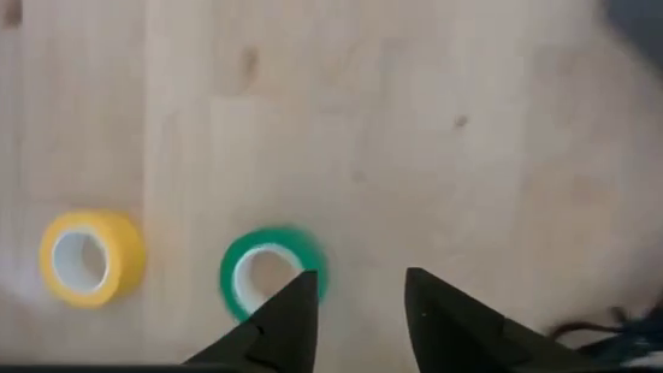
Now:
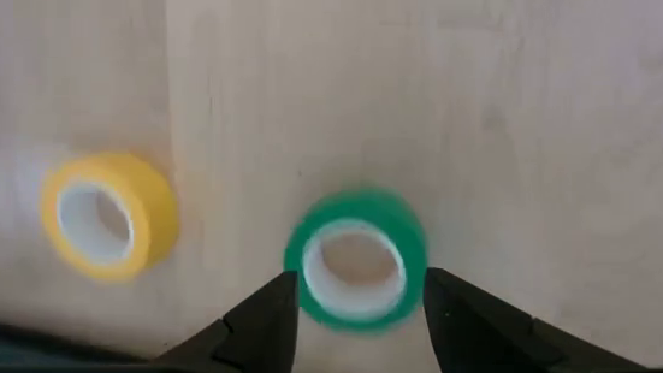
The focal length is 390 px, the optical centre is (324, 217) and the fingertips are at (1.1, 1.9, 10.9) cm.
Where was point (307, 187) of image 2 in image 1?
[239, 227]
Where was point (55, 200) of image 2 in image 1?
[52, 244]
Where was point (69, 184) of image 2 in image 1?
[64, 231]
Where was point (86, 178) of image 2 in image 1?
[78, 225]
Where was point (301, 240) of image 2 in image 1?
[232, 263]
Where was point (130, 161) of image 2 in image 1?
[112, 215]
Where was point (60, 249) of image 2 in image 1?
[50, 286]
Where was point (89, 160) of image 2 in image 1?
[82, 212]
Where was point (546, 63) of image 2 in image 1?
[385, 134]
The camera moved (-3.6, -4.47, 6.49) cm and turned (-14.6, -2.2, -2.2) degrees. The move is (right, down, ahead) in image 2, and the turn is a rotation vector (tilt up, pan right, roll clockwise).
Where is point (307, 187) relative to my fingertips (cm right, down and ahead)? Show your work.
In image 1: (239, 227)
Lens distortion: small
Without the rotation = (239, 227) rotated by (14.6, 2.2, 2.2) degrees = (254, 123)
Disparity in y = 123 - 187 = -64 px
Pixels from centre = 123 - 217 = -94 px
Depth = (focal length * move down - pixels from centre * move ahead) / disparity = (390 * (-4.47) - (-94) * 6.49) / (-64) = (-1743.3 - (-610.06)) / (-64) = -1133.24 / (-64) = 17.7 cm
Right of the camera = (x - centre x) * depth / focal length = (307 - 324) * 17.7 / 390 = -0.8 cm
Down from the camera = (y - centre y) * depth / focal length = (187 - 217) * 17.7 / 390 = -1.4 cm
Offset = (right, down, depth) - fingertips = (-0.8, -1.4, 17.7) - (1.1, 1.9, 10.9) = (-1.9, -3.3, 6.8) cm
Between the fingers? no
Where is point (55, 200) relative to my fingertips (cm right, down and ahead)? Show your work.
In image 1: (52, 244)
Lens distortion: small
Without the rotation = (52, 244) rotated by (14.6, 2.2, 2.2) degrees = (70, 134)
Disparity in y = 134 - 200 = -66 px
Pixels from centre = 134 - 217 = -83 px
Depth = (focal length * move down - pixels from centre * move ahead) / disparity = (390 * (-4.47) - (-83) * 6.49) / (-66) = (-1743.3 - (-538.67)) / (-66) = -1204.63 / (-66) = 18.3 cm
Right of the camera = (x - centre x) * depth / focal length = (55 - 324) * 18.3 / 390 = -12.6 cm
Down from the camera = (y - centre y) * depth / focal length = (200 - 217) * 18.3 / 390 = -0.8 cm
Offset = (right, down, depth) - fingertips = (-12.6, -0.8, 18.3) - (1.1, 1.9, 10.9) = (-13.7, -2.7, 7.4) cm
Between the fingers? no
